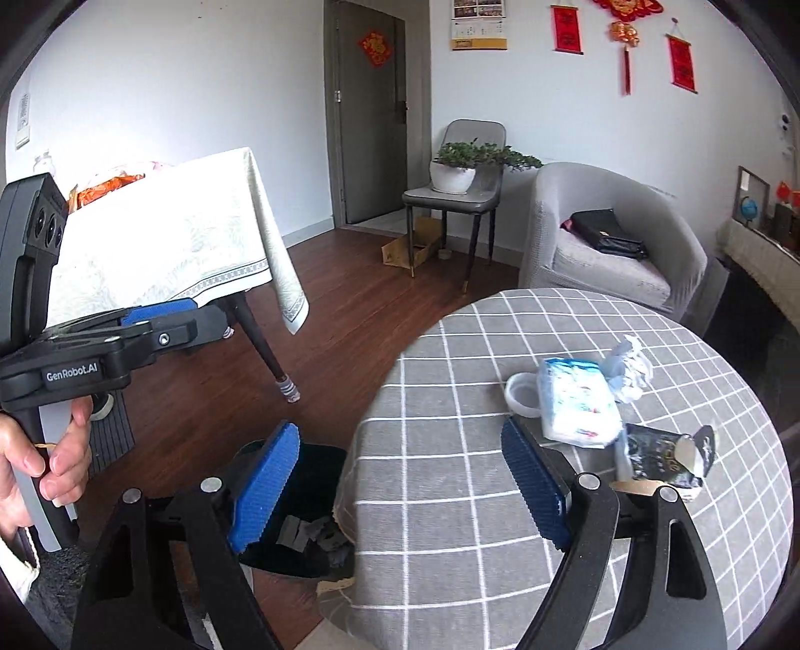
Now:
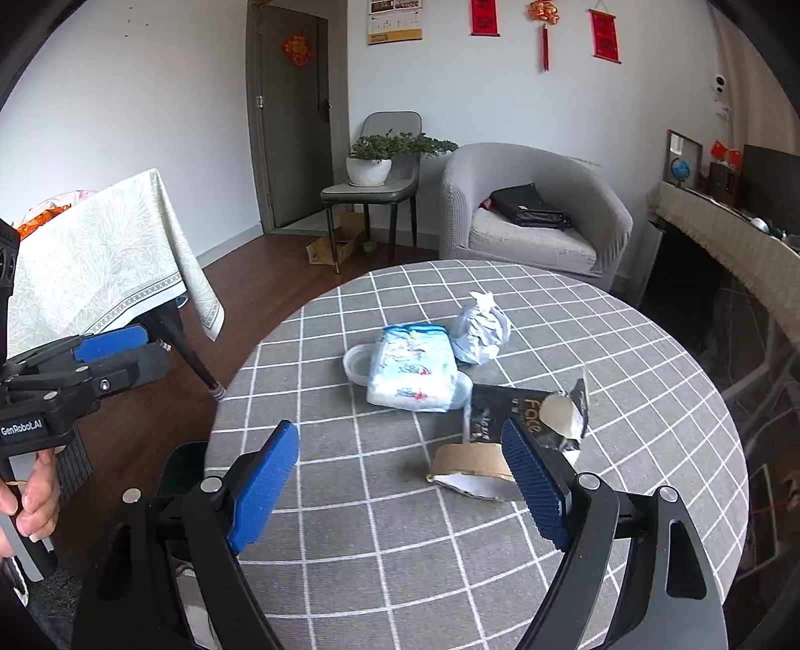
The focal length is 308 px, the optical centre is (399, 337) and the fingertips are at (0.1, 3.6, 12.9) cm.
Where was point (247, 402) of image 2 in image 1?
[400, 425]
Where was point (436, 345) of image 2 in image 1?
[598, 383]
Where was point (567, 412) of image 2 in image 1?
[692, 453]
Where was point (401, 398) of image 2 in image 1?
[576, 435]
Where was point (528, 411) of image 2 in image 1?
[667, 451]
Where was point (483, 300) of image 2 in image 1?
[635, 343]
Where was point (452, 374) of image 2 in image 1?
[616, 414]
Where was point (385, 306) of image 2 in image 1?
[525, 332]
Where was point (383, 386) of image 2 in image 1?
[562, 422]
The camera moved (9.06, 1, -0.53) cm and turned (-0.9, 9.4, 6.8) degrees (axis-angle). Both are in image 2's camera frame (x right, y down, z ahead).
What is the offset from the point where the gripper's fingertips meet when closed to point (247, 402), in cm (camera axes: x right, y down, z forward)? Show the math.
Match in image 1: (400, 425)
Lens distortion: too large to triangulate
Depth by eye ~ 21.4 cm
Right of the camera ~ -11.7 cm
Down from the camera ~ 5.0 cm
Offset = (right, down, depth) - fingertips = (-11.7, 5.0, 21.4) - (0.1, 3.6, 12.9) = (-11.8, 1.4, 8.5) cm
Between the fingers? no
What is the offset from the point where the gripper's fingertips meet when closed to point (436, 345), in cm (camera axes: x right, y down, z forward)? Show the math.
Match in image 1: (598, 383)
Lens distortion: too large to triangulate
Depth by eye ~ 22.2 cm
Right of the camera = (x - centre x) * depth / focal length = (436 - 399) * 22.2 / 308 = 2.7 cm
Down from the camera = (y - centre y) * depth / focal length = (345 - 337) * 22.2 / 308 = 0.6 cm
Offset = (right, down, depth) - fingertips = (2.7, 0.6, 22.2) - (0.1, 3.6, 12.9) = (2.6, -3.0, 9.3) cm
Between the fingers? no
